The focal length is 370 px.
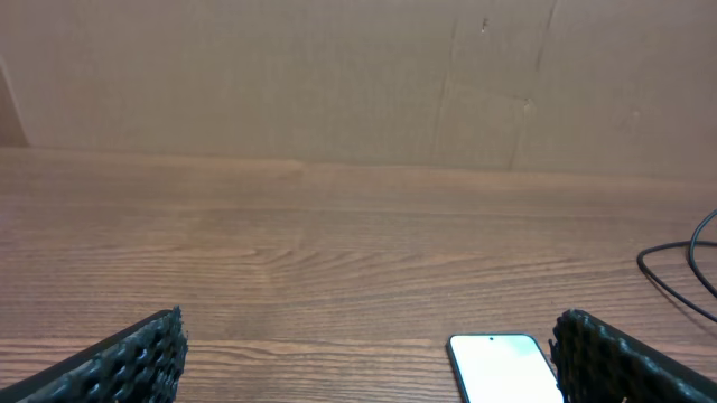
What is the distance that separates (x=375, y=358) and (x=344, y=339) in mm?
30

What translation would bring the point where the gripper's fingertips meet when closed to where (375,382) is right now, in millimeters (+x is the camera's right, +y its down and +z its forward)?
(13, 100, 174)

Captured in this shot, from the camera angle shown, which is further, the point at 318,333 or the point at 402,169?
the point at 402,169

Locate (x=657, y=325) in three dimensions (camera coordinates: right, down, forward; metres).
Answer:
(0.281, 0.116, 0.340)

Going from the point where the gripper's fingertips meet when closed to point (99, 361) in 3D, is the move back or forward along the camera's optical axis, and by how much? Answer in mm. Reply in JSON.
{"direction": "back", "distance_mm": 31}

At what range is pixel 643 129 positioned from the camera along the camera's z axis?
24.70 inches

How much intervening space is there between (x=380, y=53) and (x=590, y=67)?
33.9cm

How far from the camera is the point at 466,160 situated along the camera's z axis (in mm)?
638

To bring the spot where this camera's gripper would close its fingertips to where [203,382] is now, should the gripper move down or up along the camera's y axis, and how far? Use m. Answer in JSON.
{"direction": "down", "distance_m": 0.096}

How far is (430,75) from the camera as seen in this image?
22.45 inches

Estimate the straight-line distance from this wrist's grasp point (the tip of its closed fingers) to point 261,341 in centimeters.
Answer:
22.7

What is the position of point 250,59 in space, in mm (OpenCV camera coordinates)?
(-164, -214, 545)

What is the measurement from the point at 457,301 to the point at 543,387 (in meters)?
0.10

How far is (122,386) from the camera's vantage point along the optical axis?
0.07 m

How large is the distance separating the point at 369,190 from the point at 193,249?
9.92 inches

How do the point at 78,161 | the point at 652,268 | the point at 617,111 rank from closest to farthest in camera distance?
the point at 652,268 → the point at 78,161 → the point at 617,111

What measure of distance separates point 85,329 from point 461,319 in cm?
31.6

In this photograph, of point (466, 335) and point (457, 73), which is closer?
point (466, 335)

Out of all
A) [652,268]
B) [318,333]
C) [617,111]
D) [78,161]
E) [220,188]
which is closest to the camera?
[318,333]

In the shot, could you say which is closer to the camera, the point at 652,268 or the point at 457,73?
the point at 652,268

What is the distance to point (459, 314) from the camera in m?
0.34

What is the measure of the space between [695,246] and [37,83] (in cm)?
95.2

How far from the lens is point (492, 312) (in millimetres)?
340

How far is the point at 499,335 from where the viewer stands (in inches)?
11.99

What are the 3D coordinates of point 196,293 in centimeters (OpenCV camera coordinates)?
(-15.1, 8.5, 33.5)

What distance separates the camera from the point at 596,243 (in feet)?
1.49

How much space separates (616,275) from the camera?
40.0 cm
